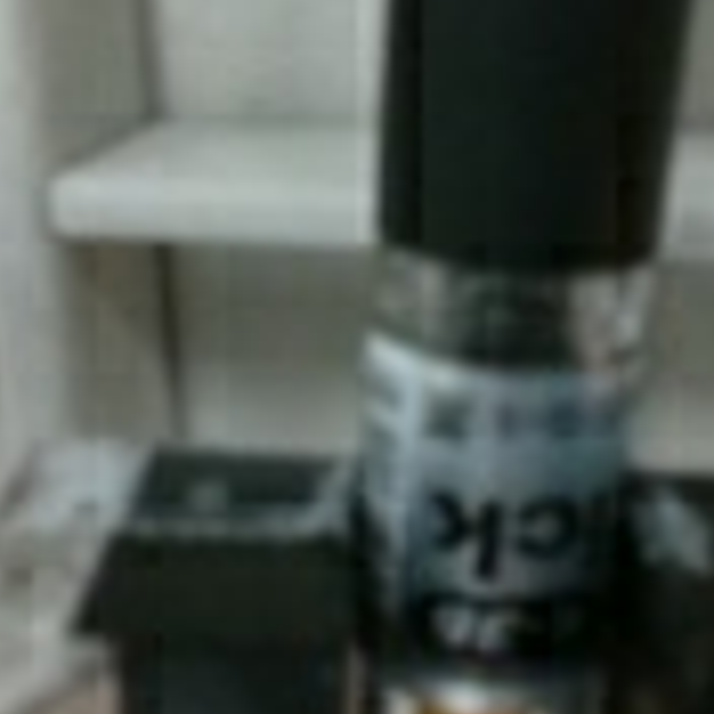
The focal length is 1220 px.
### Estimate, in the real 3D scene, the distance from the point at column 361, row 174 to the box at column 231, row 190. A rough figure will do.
Approximately 8 millimeters.

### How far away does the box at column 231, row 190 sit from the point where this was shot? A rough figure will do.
Approximately 77 millimeters.

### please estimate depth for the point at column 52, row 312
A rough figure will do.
Approximately 83 millimeters.

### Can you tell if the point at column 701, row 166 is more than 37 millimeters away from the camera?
Yes.

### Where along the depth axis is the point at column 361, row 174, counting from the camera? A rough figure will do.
Approximately 80 millimeters.

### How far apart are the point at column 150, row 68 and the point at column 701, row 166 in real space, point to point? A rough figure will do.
Approximately 41 millimeters.

